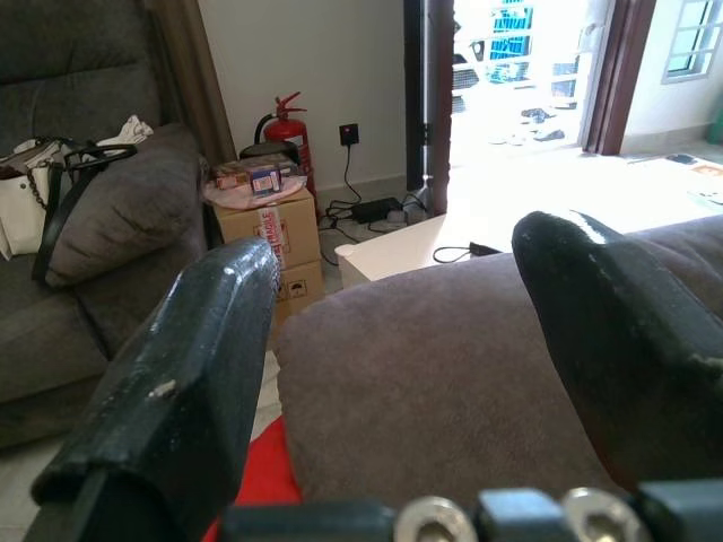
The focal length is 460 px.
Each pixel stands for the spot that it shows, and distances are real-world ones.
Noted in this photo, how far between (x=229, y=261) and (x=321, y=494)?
1.119ft

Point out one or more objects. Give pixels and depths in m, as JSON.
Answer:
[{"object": "pillow", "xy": [267, 480], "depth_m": 0.429}]

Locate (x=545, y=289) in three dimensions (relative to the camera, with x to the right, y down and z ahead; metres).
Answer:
(0.037, 0.004, 0.089)

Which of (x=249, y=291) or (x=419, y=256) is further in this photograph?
(x=419, y=256)

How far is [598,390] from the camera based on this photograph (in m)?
0.073

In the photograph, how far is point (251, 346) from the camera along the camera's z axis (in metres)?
0.075

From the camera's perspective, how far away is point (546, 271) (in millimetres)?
88

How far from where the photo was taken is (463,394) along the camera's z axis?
1.241ft

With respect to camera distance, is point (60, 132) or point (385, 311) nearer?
point (385, 311)

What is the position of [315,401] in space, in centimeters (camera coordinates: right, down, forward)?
(-4.1, 11.6, 39.2)

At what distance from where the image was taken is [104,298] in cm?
84.4

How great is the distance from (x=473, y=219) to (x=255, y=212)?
51.2cm

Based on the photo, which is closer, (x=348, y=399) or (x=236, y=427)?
(x=236, y=427)

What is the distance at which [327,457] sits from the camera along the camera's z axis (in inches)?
14.45

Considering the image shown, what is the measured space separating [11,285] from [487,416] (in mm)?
894

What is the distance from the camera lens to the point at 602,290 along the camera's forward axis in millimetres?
69

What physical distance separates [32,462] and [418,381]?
1.061m

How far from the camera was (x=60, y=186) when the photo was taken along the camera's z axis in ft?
2.882
